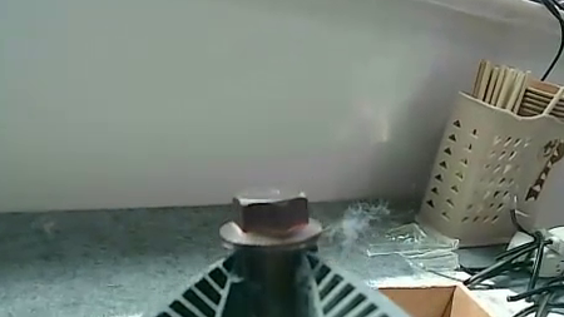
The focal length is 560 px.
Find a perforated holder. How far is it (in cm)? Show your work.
Location: (498, 154)
Edge pixels: (475, 244), (516, 116)
Span in the image = √((516 − 475)² + (244 − 116)²) = 134 px
Real span ≈ 14.7 cm
Distance = focal length × real span ÷ span in the image = 560 × 14.7 ÷ 134 = 61.4 cm
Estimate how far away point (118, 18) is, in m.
0.45
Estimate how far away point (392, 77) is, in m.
0.62
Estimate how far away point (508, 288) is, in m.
0.55
